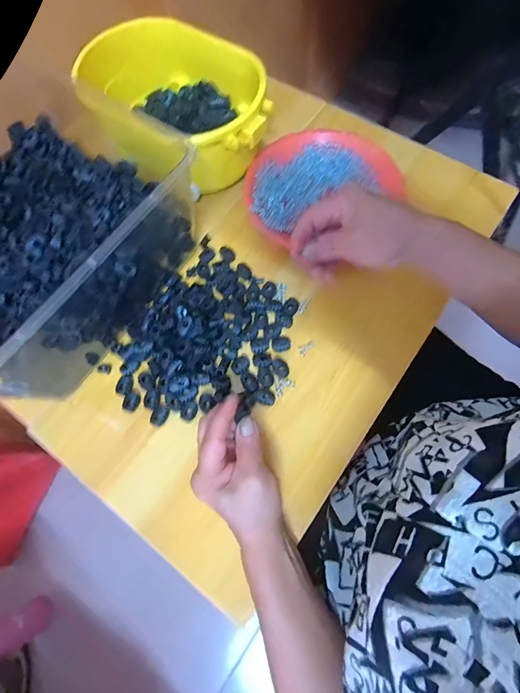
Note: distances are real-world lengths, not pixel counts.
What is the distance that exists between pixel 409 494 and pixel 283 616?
0.481 feet

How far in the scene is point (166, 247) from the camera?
1.448 feet

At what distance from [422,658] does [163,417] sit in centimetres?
28.7

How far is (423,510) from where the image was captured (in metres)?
0.231

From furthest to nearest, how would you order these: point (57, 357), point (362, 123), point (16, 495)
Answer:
point (16, 495) > point (362, 123) > point (57, 357)

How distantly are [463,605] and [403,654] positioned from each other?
0.137 feet

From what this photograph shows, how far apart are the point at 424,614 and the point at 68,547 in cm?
85.3

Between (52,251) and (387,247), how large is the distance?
0.329 metres

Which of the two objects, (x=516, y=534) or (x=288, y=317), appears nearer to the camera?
(x=516, y=534)

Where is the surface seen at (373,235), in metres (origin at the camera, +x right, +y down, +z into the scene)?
(0.102, -0.101, 0.323)

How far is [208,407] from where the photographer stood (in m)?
0.386

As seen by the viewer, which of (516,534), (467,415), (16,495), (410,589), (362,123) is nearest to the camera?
(516,534)

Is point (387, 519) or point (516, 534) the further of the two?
point (387, 519)

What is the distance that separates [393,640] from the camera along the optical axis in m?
0.197

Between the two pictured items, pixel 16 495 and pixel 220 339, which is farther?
pixel 16 495

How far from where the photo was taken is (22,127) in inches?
17.28

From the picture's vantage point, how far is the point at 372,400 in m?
0.392

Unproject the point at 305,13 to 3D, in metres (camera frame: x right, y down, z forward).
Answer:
(0.126, -0.926, 0.994)

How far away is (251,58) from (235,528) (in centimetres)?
51.8

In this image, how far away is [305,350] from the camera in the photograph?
407mm

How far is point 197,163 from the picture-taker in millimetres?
422

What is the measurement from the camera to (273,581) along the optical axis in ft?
0.963

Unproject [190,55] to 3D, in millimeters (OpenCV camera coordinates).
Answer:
(-89, -376, 462)
